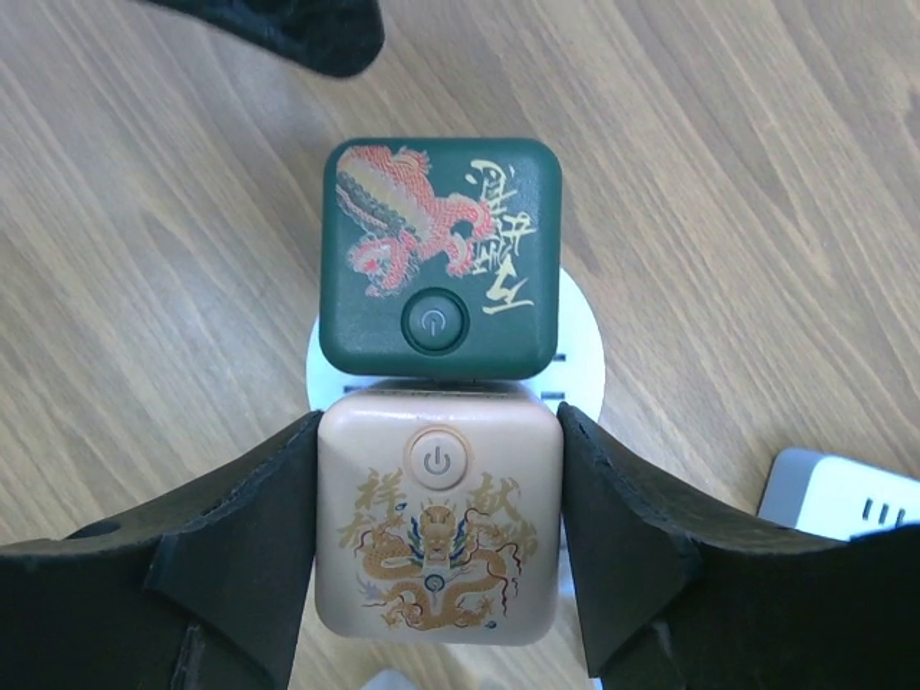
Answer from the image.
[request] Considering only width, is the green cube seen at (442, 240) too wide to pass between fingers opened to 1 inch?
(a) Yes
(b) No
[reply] (a)
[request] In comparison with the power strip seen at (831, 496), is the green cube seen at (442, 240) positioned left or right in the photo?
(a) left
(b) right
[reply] (a)
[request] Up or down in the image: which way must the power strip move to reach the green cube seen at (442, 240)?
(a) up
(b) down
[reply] (a)
